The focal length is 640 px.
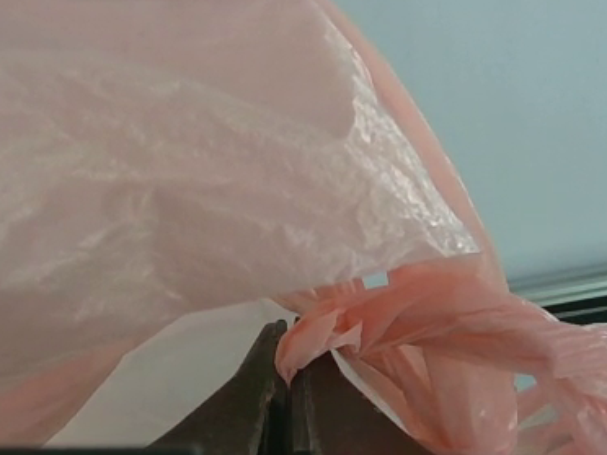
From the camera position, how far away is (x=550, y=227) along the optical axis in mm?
787

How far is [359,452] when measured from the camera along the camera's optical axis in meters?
0.075

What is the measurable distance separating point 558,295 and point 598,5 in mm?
350

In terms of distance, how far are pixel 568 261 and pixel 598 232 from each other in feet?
0.176

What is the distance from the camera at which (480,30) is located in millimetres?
621

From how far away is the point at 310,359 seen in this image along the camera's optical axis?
0.373 feet

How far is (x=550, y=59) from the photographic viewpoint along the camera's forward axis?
0.644 metres

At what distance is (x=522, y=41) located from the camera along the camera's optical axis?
0.631 m

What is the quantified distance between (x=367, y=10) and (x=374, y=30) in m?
0.020

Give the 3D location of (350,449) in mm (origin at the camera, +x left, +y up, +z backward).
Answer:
(-6, -27, -76)

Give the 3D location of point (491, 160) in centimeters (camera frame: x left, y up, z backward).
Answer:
(-21.0, 7.4, -72.0)

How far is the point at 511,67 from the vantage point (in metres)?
0.648

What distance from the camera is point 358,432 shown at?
8.2 centimetres

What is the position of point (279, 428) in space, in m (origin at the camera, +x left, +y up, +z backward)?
(0.003, -0.029, -0.090)

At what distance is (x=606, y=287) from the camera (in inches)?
31.46
